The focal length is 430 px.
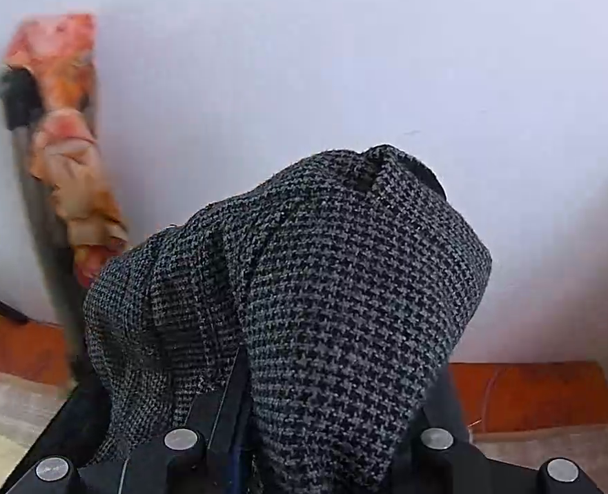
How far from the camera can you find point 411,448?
7.7 centimetres

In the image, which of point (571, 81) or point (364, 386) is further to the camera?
point (571, 81)

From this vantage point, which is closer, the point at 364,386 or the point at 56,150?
the point at 364,386

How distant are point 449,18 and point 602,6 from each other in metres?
0.121

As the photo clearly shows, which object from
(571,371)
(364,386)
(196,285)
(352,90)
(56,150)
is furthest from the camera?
(571,371)

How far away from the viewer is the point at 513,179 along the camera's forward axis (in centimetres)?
30.3

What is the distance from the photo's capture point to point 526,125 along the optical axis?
10.83 inches

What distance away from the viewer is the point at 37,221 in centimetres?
26.1

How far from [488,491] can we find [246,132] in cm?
27.8

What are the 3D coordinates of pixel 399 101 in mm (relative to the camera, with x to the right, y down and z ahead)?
(66, -100, 276)

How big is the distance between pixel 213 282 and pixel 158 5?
0.739ft

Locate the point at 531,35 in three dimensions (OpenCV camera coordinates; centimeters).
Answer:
(15.4, -14.4, 23.5)

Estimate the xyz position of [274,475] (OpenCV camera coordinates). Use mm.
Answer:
(-6, 47, 80)

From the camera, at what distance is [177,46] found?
0.258 meters

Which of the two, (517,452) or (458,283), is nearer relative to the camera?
(458,283)

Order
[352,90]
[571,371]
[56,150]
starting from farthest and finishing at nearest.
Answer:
[571,371], [352,90], [56,150]

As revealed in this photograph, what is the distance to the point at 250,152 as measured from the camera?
30.8cm

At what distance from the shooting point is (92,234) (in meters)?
0.264

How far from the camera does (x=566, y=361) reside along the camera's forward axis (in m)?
0.427

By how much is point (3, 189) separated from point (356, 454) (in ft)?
1.336

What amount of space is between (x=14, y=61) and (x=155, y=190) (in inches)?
6.13

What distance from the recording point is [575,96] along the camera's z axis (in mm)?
255
